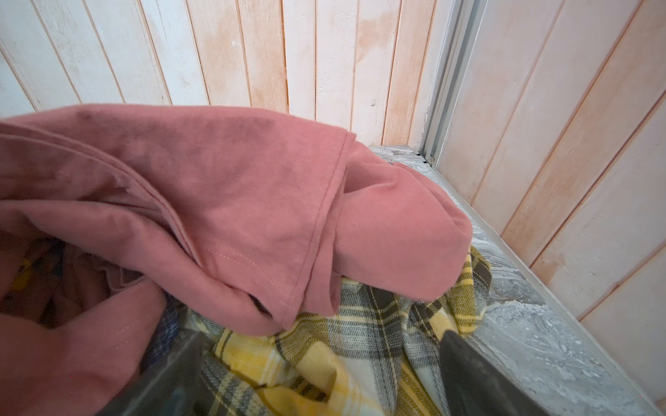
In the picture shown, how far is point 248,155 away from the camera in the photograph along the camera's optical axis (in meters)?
0.12

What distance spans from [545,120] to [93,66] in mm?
626

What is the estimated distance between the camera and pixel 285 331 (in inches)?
6.08

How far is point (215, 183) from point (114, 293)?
0.09 m

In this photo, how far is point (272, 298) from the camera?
0.14m

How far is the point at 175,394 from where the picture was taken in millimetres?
66

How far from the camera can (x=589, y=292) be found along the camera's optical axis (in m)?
0.25

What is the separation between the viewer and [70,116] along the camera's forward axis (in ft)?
0.29

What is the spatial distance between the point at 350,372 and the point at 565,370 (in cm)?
16.8

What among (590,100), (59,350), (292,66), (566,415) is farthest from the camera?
(292,66)

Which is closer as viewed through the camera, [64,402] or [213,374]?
[64,402]

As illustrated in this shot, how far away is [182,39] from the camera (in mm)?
357

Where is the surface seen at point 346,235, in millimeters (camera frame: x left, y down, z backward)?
(-7, 14, -132)

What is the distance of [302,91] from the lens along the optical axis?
0.41m

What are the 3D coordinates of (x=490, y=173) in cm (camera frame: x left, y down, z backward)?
(-22.7, -4.7, -35.9)

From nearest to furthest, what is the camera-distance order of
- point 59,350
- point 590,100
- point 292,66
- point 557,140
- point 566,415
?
point 59,350 < point 566,415 < point 590,100 < point 557,140 < point 292,66

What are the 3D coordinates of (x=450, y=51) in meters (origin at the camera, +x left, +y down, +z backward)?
(-0.181, -0.227, -0.382)

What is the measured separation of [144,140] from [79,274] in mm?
98

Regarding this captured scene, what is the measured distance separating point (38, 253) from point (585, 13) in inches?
18.24

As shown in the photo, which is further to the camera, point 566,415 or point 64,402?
point 566,415

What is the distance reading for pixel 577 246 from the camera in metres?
0.26

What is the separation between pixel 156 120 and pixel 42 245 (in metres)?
0.10

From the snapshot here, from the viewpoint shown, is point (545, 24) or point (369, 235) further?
point (545, 24)
